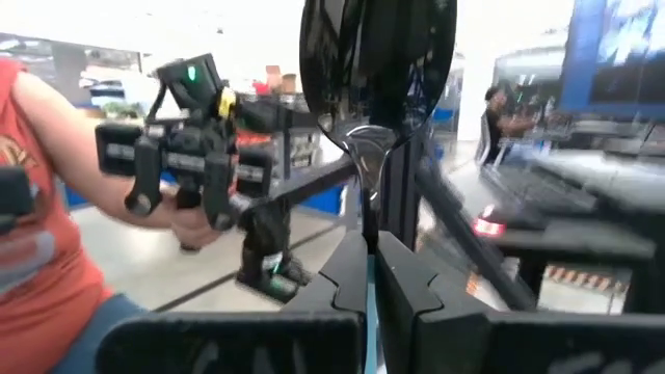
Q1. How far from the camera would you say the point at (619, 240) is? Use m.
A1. Approx. 0.595m.

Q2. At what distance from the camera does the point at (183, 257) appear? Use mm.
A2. Approx. 2542mm.

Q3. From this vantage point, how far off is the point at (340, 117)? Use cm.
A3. Approx. 12.0cm.

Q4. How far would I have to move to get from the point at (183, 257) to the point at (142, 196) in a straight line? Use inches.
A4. Approx. 94.9in.

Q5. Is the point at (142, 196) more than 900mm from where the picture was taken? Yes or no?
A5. No.

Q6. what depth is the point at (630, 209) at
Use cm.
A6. Approx. 60.9cm.

